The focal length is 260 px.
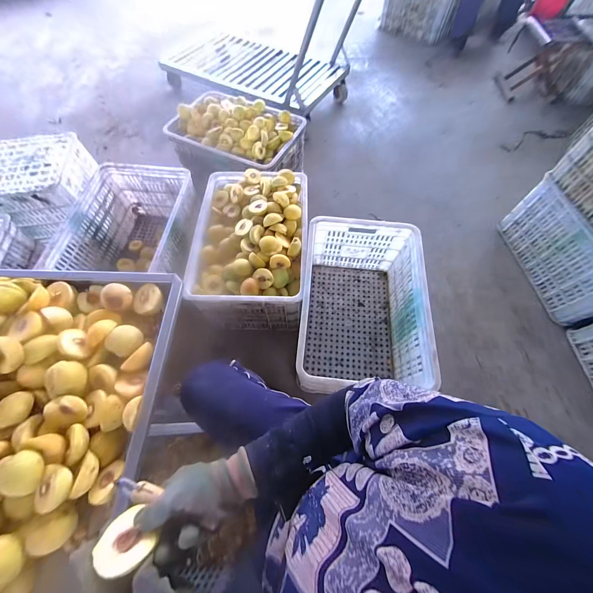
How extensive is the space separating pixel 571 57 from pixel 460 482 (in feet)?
7.50

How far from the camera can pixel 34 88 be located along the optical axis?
61.49 inches

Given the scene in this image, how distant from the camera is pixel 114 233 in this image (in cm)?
104.2

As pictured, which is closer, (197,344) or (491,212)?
(197,344)

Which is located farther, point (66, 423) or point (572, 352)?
point (572, 352)

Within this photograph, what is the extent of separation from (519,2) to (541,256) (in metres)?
1.75

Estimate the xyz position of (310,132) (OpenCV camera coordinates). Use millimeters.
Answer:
(74, -888, 1417)

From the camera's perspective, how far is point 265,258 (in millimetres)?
790

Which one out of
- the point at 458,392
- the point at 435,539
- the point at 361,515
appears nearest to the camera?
the point at 435,539

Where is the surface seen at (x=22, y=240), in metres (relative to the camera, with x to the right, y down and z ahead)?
(-0.930, -0.189, 0.888)

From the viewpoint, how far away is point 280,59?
1.47m

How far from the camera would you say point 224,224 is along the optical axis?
0.89 meters

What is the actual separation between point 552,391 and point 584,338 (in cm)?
22.3

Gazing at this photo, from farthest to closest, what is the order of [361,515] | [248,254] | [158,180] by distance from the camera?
[158,180]
[248,254]
[361,515]

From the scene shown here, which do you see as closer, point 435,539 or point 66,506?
point 435,539

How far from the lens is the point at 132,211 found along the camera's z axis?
1.12 m

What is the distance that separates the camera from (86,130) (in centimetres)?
143.7

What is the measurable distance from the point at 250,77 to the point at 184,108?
562 mm

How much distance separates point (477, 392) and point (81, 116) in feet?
7.67

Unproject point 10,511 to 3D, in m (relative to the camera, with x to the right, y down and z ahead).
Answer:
(-0.420, 0.315, 0.384)

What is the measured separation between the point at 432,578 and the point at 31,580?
1.938ft

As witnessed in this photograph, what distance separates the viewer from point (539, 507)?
0.448ft

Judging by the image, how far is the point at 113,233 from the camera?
1.04 m
